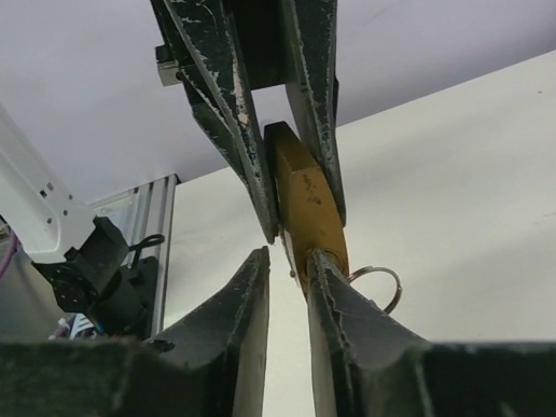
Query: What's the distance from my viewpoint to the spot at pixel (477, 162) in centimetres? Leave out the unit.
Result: 59.6
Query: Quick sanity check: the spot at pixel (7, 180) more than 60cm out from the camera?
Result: No.
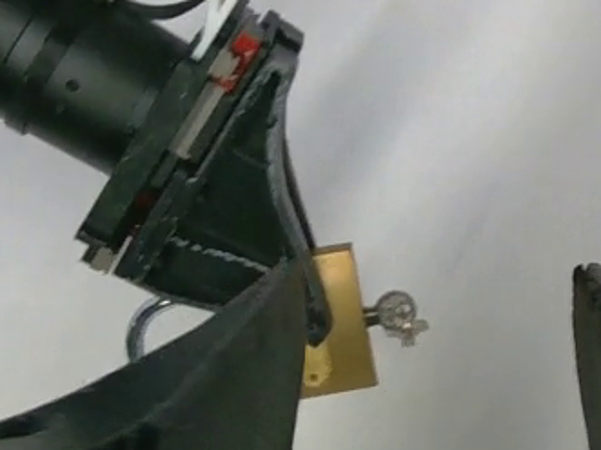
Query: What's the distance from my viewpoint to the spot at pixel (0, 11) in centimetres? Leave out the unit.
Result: 26.7
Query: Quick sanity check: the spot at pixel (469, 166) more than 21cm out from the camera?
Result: Yes.
